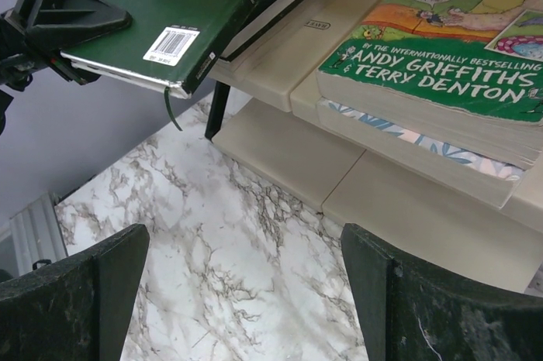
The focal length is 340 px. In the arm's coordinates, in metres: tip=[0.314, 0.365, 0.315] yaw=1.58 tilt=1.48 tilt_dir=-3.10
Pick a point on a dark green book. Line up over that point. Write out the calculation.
Dark green book: at (160, 54)
Going straight down, the gripper lands at: (323, 343)
Gap right in the picture ~ -0.061 m
Gap up in the picture ~ 0.144 m
Picture right, in the arm's axes = (cos(yaw), sin(yaw)) = (cos(1.58), sin(1.58)) = (-0.009, 1.000)
Picture up, in the arm's axes = (-sin(yaw), cos(yaw)) = (-1.000, -0.009)
Move = gap right * picture right + gap up * picture up = -0.061 * (-0.009, 1.000) + 0.144 * (-1.000, -0.009) = (-0.143, -0.062) m
Target = tip + move = (0.314, 0.365) + (-0.143, -0.062) = (0.171, 0.303) m
Distance to move = sqrt((-0.143)**2 + (-0.062)**2) = 0.156 m
Already lined up (within 0.02 m)? 0.156 >= 0.02, so no
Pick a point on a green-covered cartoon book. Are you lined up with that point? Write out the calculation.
Green-covered cartoon book: at (461, 69)
Going straight down, the gripper lands at: (323, 343)
Gap right in the picture ~ 0.119 m
Gap up in the picture ~ 0.084 m
Picture right, in the arm's axes = (cos(yaw), sin(yaw)) = (cos(1.58), sin(1.58)) = (-0.009, 1.000)
Picture up, in the arm's axes = (-sin(yaw), cos(yaw)) = (-1.000, -0.009)
Move = gap right * picture right + gap up * picture up = 0.119 * (-0.009, 1.000) + 0.084 * (-1.000, -0.009) = (-0.085, 0.118) m
Target = tip + move = (0.314, 0.365) + (-0.085, 0.118) = (0.229, 0.483) m
Distance to move = sqrt((-0.085)**2 + 0.118**2) = 0.145 m
Lined up (within 0.02 m)? 0.145 >= 0.02, so no
